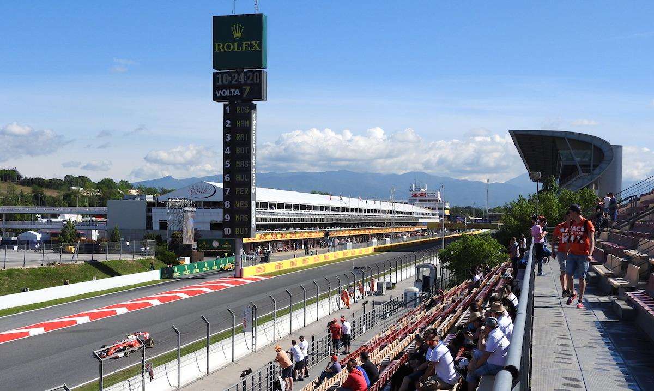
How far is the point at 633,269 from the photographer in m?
11.8

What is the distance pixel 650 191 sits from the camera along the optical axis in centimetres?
2917

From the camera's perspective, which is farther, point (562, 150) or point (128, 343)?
point (562, 150)

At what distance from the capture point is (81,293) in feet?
124

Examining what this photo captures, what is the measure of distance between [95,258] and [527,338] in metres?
49.4

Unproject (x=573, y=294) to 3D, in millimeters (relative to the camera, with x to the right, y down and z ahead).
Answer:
(4868, 1951, 10680)

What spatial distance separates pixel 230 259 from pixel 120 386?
39480 millimetres

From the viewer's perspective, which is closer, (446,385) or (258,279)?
(446,385)

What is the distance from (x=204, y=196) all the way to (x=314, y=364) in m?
59.6

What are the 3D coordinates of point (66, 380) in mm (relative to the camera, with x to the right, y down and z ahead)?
(-9050, 6411, 18734)

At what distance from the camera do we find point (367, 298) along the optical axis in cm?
3716

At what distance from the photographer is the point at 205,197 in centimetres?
7800

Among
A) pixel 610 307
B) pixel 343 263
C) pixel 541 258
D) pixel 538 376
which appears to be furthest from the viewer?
pixel 343 263

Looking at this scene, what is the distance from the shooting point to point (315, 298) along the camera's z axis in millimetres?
35250

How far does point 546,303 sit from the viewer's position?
35.8 feet

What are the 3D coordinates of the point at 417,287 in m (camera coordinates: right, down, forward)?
(6.35, 6.44, 37.75)

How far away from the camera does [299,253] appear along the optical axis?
73.2 metres

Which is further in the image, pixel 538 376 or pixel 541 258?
pixel 541 258

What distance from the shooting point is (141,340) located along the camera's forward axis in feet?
52.7

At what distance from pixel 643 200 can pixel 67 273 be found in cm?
3938

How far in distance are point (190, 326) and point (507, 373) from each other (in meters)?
23.6

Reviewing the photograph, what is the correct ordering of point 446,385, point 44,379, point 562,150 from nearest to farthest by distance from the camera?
point 446,385
point 44,379
point 562,150

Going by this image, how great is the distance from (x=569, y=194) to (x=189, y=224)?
39.9m
